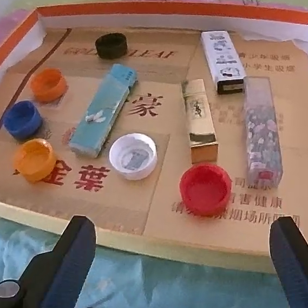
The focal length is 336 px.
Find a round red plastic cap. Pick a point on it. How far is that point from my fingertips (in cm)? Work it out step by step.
Where the fingertips would meet: at (188, 225), depth ≈ 12.9 cm
Round red plastic cap: at (205, 187), depth ≈ 20.2 cm
Ahead = object depth − fingertip depth = 20.2 − 12.9 = 7.3 cm
Right of the fingertips ≈ 1.1 cm
Down from the fingertips ≈ -0.4 cm
Straight-line distance = √(ahead² + right² + down²) = √(7.3² + 1.1² + (-0.4)²) = 7.4 cm
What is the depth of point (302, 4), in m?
0.356
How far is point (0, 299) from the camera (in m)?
0.066
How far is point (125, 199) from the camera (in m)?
0.206
